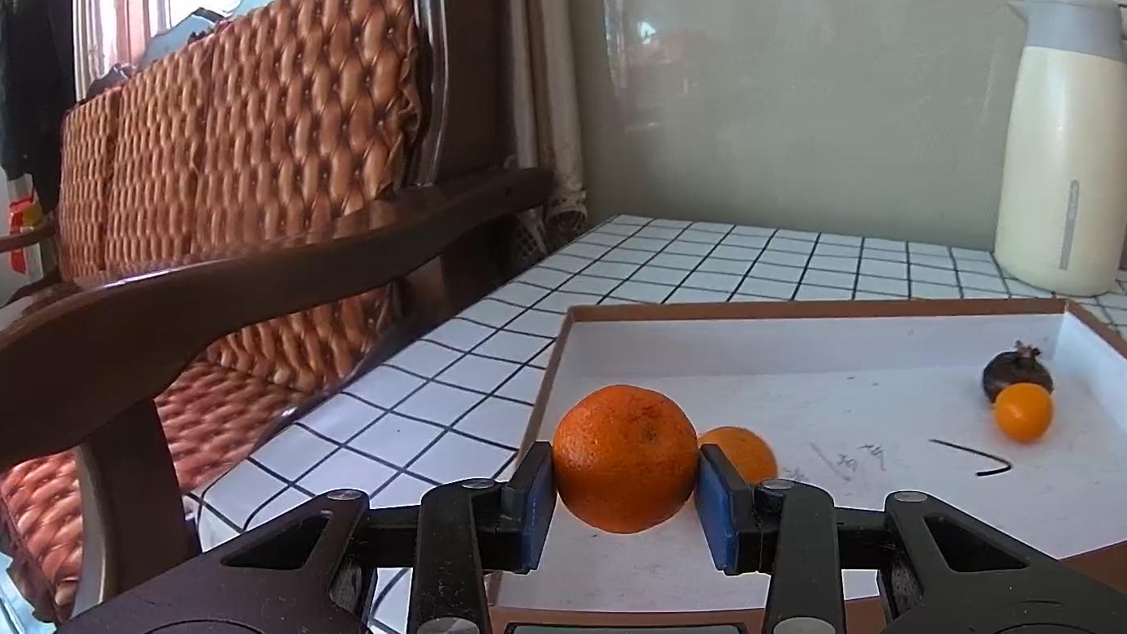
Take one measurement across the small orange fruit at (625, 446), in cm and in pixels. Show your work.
Real size ≈ 3.7 cm
Edges: (625, 385), (625, 532)
Size in pixels = 532 - 385 = 147 px
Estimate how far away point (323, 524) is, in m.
0.084
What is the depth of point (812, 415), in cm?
32.0
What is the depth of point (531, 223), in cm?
75.7
